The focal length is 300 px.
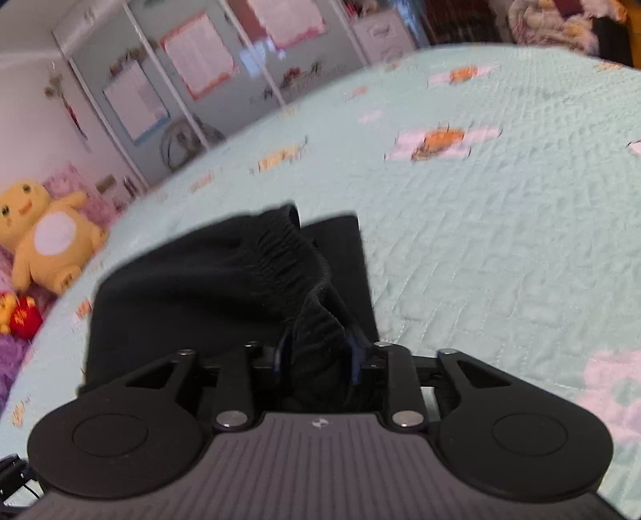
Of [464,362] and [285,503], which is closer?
[285,503]

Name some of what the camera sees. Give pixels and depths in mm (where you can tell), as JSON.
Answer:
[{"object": "bed", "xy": [501, 240], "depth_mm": 184}, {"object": "small red toy", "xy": [24, 318]}, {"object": "black garment", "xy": [192, 292]}, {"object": "yellow plush toy", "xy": [48, 236]}]

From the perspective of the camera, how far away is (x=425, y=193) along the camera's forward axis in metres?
0.270

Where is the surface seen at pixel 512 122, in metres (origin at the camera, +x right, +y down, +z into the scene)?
(0.243, -0.179, 0.295)

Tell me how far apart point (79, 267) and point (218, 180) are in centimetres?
80.2

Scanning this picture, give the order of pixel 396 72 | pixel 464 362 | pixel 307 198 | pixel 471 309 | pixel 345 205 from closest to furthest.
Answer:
1. pixel 464 362
2. pixel 471 309
3. pixel 345 205
4. pixel 307 198
5. pixel 396 72

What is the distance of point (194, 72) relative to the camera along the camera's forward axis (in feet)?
5.615

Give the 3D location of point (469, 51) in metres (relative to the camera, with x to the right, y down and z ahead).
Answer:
(0.487, -0.699, 0.716)

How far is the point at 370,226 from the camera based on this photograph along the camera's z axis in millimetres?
270

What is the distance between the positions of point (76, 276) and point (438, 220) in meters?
1.291

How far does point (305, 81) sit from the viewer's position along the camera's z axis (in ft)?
6.076

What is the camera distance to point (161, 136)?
1.956 metres

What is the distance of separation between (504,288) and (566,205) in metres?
0.099

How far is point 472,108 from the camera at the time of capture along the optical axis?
374mm

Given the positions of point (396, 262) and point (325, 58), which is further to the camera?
point (325, 58)

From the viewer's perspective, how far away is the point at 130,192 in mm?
1796

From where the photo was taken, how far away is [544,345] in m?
0.119

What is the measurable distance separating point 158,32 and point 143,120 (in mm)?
737
